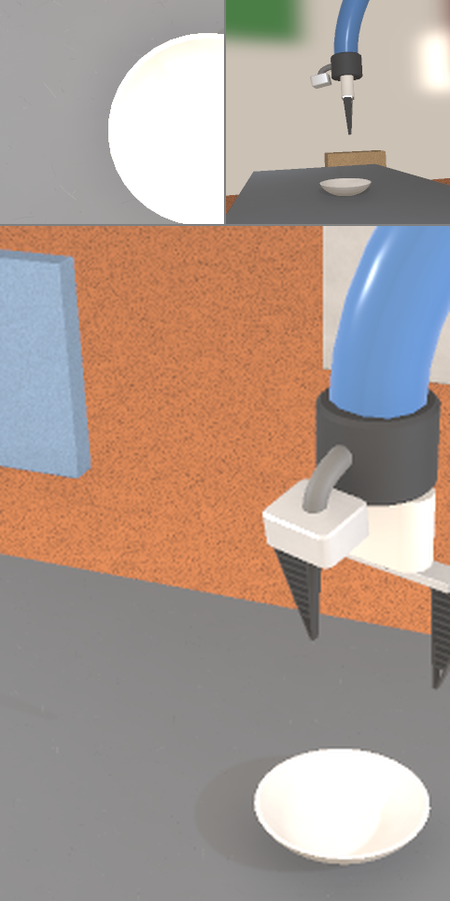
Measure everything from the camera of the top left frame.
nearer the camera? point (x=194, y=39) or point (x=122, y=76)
point (x=194, y=39)
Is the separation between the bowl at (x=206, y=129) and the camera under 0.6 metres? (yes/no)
yes
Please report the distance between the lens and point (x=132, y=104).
0.232 metres
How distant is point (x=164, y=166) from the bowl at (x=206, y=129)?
0.036 metres
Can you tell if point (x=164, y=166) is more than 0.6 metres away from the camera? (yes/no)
no
